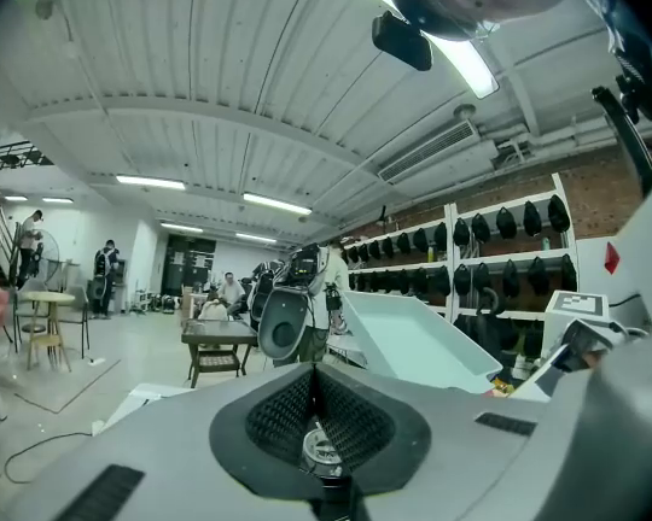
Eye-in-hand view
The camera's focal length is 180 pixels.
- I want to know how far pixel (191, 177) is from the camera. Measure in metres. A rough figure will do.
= 3.0
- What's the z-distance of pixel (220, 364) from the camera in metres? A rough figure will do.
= 1.5
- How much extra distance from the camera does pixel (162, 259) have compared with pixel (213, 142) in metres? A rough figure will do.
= 2.3
